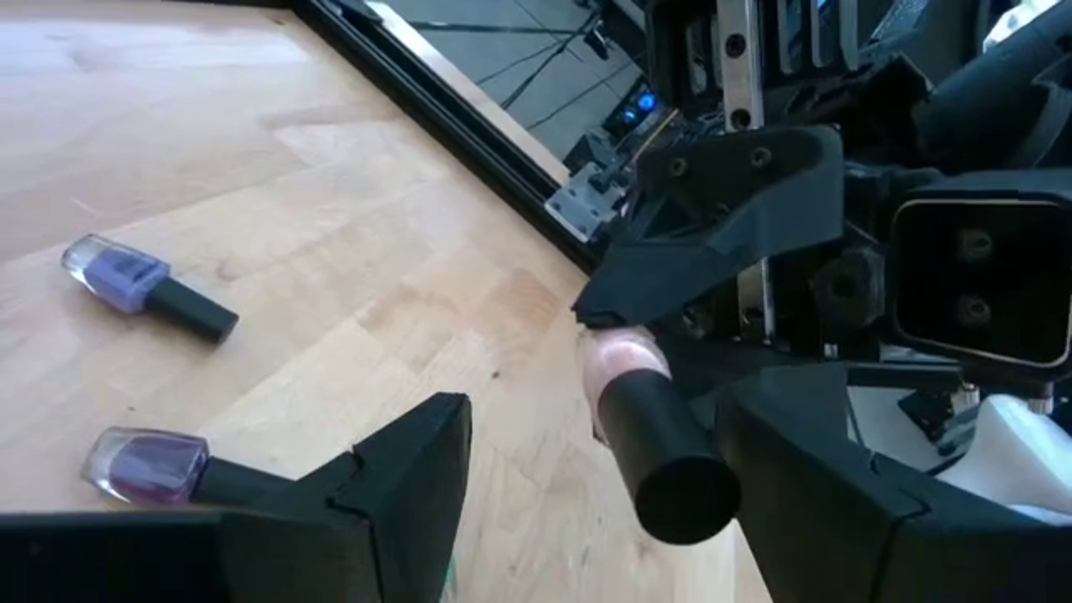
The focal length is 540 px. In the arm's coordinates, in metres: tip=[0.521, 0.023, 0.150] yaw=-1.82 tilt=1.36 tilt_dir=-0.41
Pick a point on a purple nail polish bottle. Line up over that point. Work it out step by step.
Purple nail polish bottle: pixel (121, 273)
Where the gripper would land: (590, 401)
Error right in the image ≈ -0.120 m
Error up in the image ≈ 0.100 m
Image right, in the arm's axes = (cos(yaw), sin(yaw)) = (cos(-1.82), sin(-1.82)) = (-0.247, -0.969)
Image up, in the arm's axes = (-sin(yaw), cos(yaw)) = (0.969, -0.247)
Move = error right × image right + error up × image up = -0.120 × (-0.247, -0.969) + 0.100 × (0.969, -0.247) = (0.127, 0.092) m
New position = tip + move = (0.521, 0.023) + (0.127, 0.092) = (0.648, 0.115) m
Distance to move = √(0.127² + 0.092²) = 0.157 m
Lined up already (within 0.02 m)? 0.157 ≥ 0.02, so no
